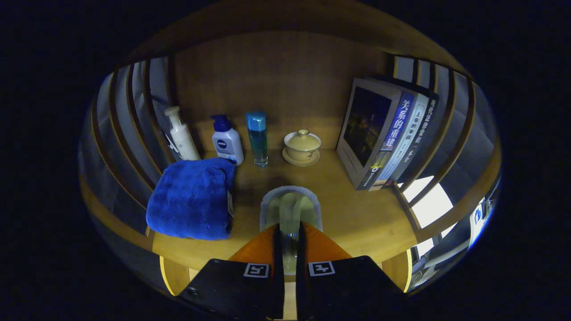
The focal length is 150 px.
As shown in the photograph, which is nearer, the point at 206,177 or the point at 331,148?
the point at 206,177

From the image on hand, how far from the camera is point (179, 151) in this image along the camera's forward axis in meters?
0.277

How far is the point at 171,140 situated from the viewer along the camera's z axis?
26.0cm

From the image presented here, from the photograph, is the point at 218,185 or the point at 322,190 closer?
the point at 218,185

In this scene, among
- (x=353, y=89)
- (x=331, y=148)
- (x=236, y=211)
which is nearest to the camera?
(x=236, y=211)

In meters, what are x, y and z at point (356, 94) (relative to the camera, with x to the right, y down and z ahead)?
(0.151, -0.185, 0.263)

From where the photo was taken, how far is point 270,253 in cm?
7.8

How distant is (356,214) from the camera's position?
0.824 feet

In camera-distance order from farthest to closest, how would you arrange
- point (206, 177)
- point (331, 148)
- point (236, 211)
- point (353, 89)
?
1. point (331, 148)
2. point (353, 89)
3. point (236, 211)
4. point (206, 177)

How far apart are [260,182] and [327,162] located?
182 millimetres

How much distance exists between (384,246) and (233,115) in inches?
18.49

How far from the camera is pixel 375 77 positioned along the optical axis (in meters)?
0.252

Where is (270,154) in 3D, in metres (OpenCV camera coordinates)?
(-0.051, -0.038, 0.396)

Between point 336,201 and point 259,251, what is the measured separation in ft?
0.755

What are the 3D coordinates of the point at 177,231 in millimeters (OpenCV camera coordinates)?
(-171, 114, 152)

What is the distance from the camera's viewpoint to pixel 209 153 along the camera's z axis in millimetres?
397

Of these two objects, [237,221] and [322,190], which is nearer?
[237,221]

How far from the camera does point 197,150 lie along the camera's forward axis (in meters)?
0.398

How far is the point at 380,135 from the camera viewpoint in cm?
21.1

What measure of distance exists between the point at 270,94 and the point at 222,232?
0.327 metres

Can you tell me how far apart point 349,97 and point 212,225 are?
41.8cm

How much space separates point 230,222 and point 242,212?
31 mm

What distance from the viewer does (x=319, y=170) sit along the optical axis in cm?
35.2
